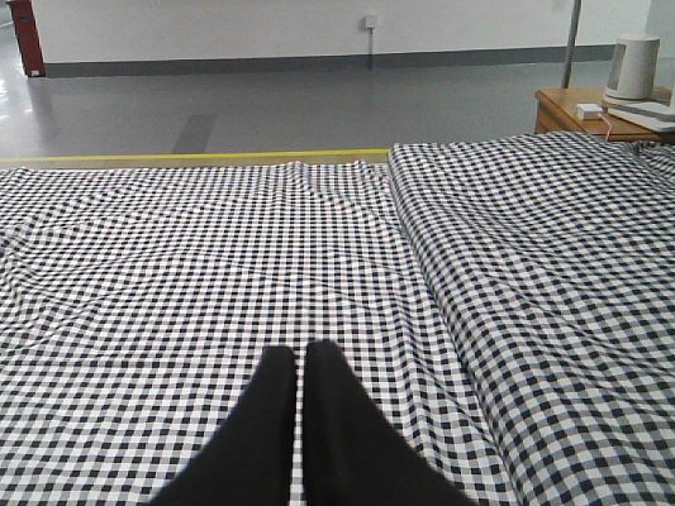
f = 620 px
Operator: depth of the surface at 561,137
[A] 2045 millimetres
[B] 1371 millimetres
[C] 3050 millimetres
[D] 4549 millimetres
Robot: [B] 1371 millimetres
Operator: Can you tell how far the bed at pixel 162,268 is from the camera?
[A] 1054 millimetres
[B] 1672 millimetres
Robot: [A] 1054 millimetres
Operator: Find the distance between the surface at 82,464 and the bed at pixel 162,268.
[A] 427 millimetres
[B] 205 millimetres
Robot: [A] 427 millimetres
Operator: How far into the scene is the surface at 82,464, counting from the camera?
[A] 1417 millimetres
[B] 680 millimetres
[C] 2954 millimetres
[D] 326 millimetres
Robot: [B] 680 millimetres
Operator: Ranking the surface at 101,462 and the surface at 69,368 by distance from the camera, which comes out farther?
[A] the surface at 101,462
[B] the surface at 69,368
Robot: [B] the surface at 69,368
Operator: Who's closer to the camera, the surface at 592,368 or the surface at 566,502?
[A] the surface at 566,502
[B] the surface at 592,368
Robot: [A] the surface at 566,502
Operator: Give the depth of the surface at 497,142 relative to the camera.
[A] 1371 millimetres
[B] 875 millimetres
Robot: [A] 1371 millimetres
